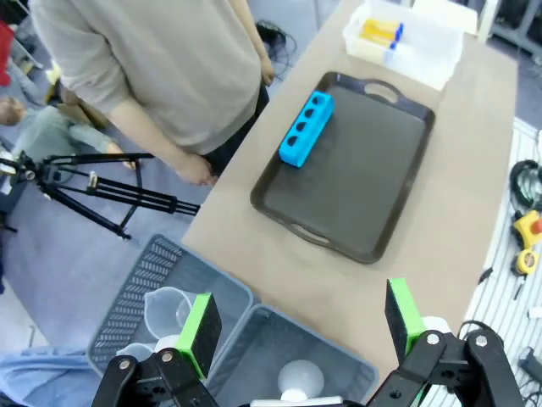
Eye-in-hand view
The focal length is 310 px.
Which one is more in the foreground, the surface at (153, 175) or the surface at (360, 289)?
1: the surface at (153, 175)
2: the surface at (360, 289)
2
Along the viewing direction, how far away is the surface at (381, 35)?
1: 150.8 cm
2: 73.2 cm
2
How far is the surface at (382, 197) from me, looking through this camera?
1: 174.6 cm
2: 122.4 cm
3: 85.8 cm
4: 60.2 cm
4
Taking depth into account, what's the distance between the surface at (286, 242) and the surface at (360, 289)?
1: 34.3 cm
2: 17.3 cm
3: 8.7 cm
2
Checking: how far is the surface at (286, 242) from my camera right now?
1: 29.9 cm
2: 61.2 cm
2
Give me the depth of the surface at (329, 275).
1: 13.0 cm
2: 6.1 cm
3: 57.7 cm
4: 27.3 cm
3
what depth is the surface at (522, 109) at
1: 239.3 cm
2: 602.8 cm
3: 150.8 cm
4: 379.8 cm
3
